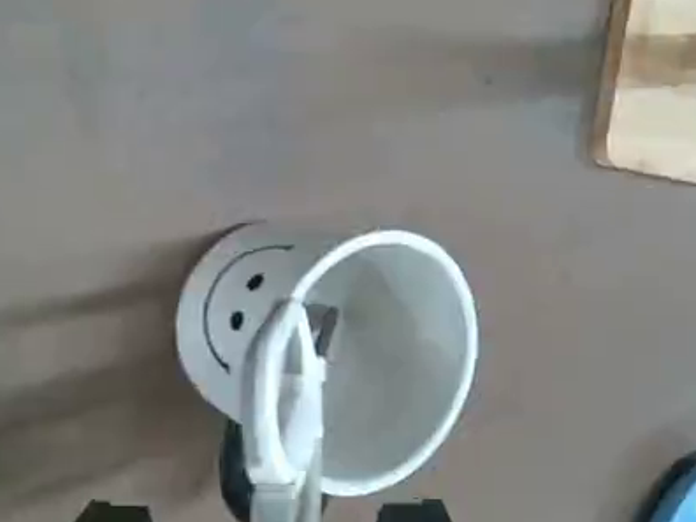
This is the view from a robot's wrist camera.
[request] From where this photo was taken, how far away is the spot at pixel column 378, row 39?
[reply] 12.9 inches
[request] From where this photo was taken, how far away is the spot at pixel column 183, row 364?
[reply] 11.0 inches
[request] From where this photo was taken, how far away is the spot at pixel column 345, row 500?
[reply] 13.8 inches
[request] From where this photo was taken, how far away is the spot at pixel column 695, row 445?
[reply] 22.5 inches
